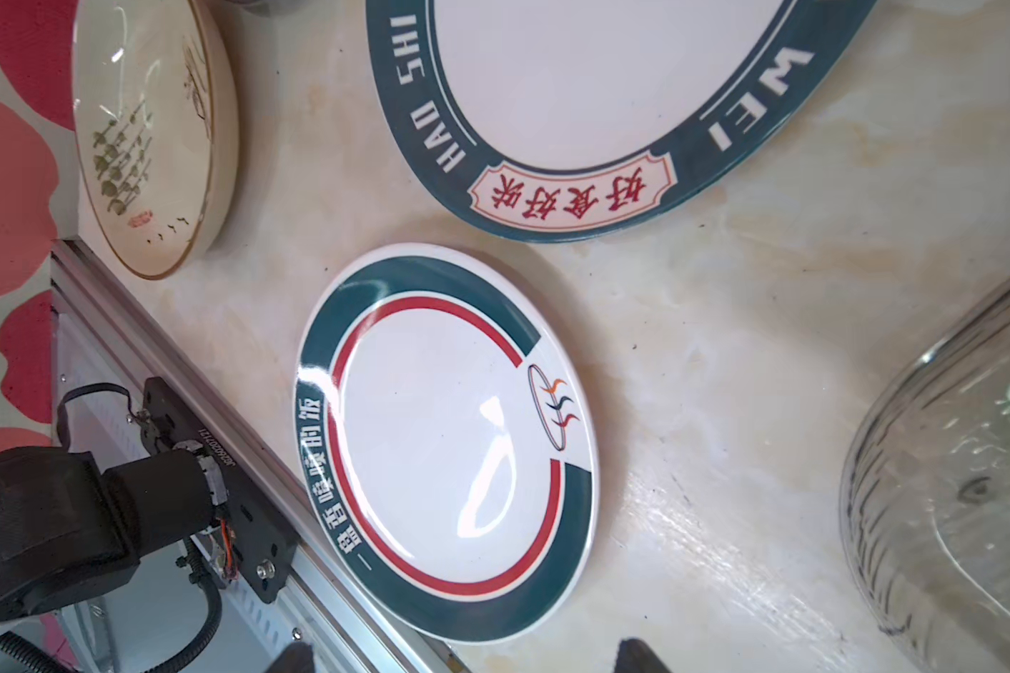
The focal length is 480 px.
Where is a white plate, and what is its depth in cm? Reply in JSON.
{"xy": [444, 432], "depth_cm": 24.2}
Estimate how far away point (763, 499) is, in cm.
16.7
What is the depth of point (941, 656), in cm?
14.7
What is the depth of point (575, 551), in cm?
19.4
